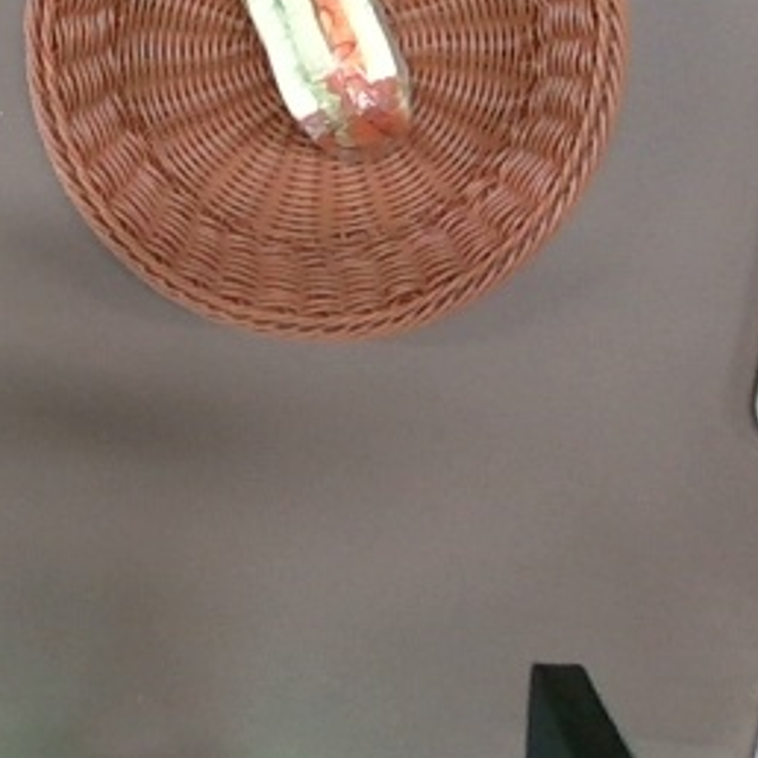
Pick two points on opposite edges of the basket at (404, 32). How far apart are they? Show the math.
True size ≈ 28.9 cm
Opposite edges: (27, 32), (624, 32)
Size in the image = 624 - 27 = 597 px
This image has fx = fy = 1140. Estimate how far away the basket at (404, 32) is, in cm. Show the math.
Depth = focal length * true size / size in the image = 1140 * 28.9 / 597 = 55.2 cm
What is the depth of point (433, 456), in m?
0.68
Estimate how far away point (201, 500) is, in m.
0.69
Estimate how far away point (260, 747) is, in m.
0.74
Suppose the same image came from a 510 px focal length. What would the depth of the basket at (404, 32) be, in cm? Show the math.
Depth = focal length * true size / size in the image = 510 * 28.9 / 597 = 24.7 cm
